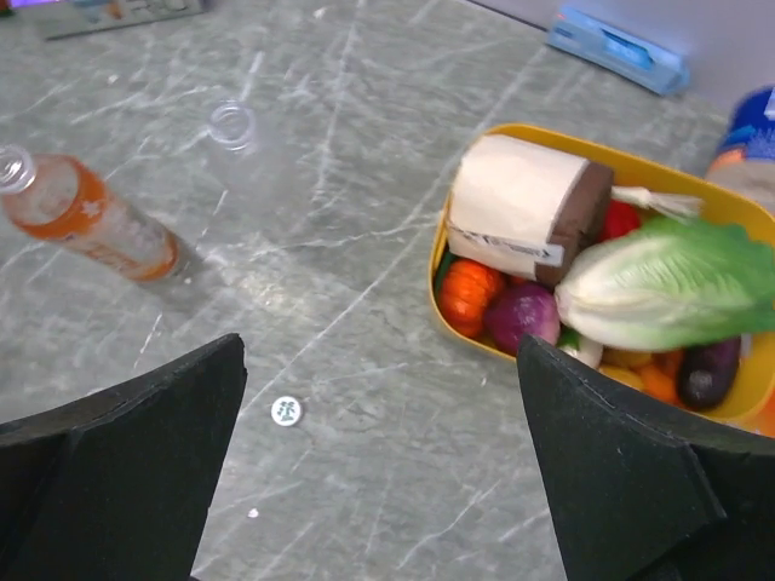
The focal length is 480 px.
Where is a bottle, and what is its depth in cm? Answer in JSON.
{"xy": [55, 200], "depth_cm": 32.2}
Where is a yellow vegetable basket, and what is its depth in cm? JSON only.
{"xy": [748, 406], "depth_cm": 39.8}
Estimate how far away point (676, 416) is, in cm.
8.3
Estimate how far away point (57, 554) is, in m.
0.07
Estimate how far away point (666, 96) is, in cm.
58.1
